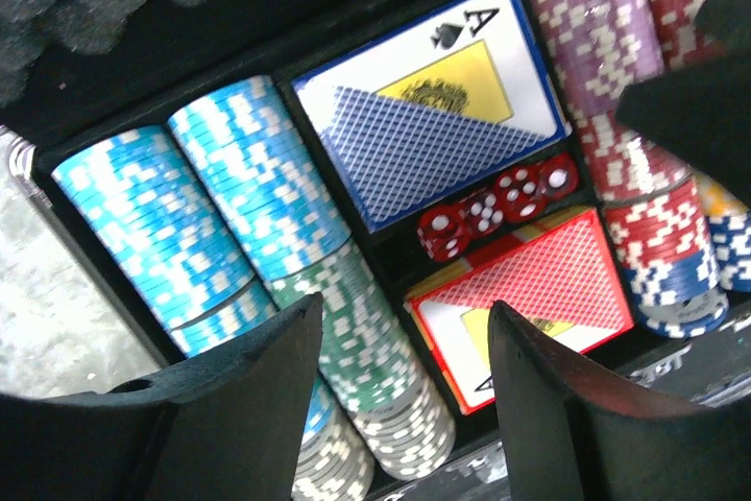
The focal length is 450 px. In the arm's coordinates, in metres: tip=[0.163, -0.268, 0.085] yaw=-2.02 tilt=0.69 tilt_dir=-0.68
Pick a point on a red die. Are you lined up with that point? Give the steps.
Red die: at (444, 235)
Spot straight below the gripper: (389, 269)
Gap right in the picture ≈ 0.023 m
Gap up in the picture ≈ 0.016 m
Picture right, in the arm's axes = (cos(yaw), sin(yaw)) = (cos(-2.02), sin(-2.02)) = (-0.434, -0.901)
Picture up, in the arm's axes = (-sin(yaw), cos(yaw)) = (0.901, -0.434)
Move = gap right · picture right + gap up · picture up = 0.023 · (-0.434, -0.901) + 0.016 · (0.901, -0.434) = (0.004, -0.028) m
Goal = tip + move = (0.163, -0.268) + (0.004, -0.028) = (0.167, -0.296) m
Length of the move = √(0.004² + (-0.028)²) = 0.028 m
Lined up (within 0.02 m)? 0.028 ≥ 0.02, so no
